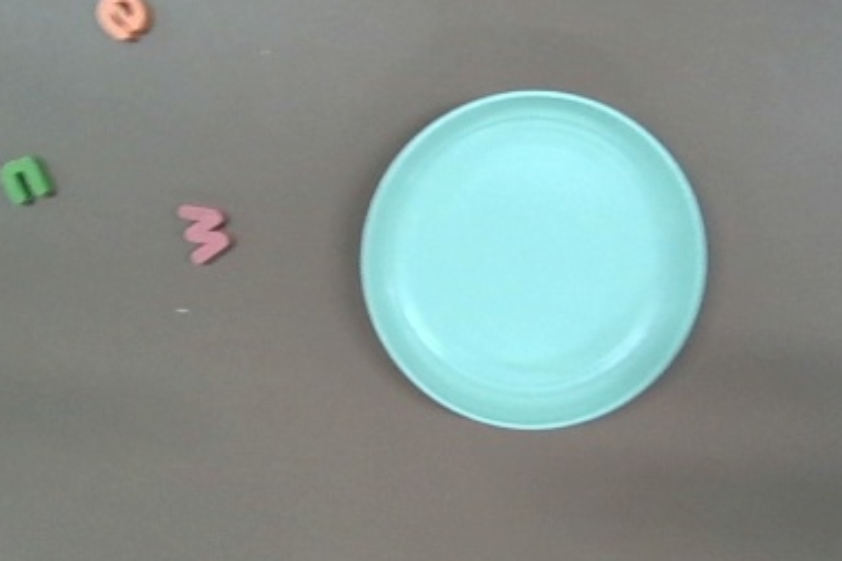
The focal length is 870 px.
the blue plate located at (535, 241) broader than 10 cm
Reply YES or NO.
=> YES
